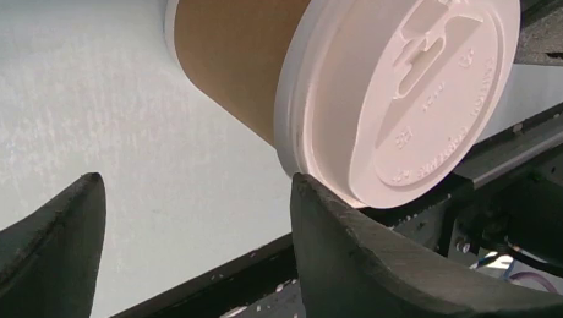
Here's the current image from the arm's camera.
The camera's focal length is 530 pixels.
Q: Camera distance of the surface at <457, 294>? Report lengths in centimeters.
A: 7.2 cm
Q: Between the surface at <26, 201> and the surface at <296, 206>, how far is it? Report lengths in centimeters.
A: 11.7 cm
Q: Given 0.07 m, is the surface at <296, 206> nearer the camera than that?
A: no
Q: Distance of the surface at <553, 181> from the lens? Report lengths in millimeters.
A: 524 mm
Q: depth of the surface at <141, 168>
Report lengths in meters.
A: 0.227 m
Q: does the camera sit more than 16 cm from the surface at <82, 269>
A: no
